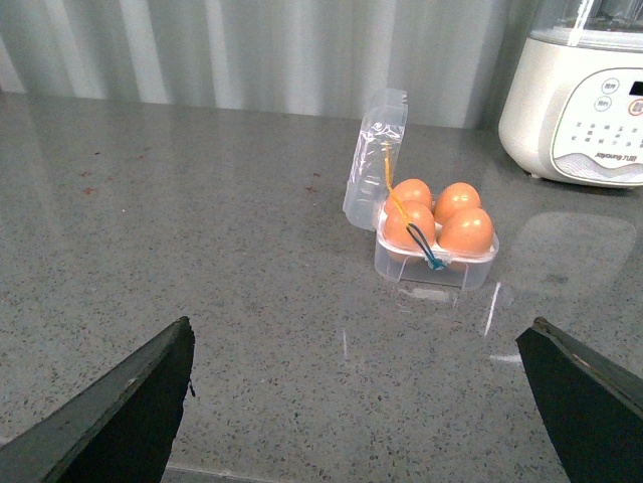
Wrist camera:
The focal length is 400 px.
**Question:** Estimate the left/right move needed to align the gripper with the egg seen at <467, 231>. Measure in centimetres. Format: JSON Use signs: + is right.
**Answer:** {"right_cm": 10.6}

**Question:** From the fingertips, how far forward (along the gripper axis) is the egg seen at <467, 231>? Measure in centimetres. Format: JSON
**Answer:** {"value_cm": 19.9}

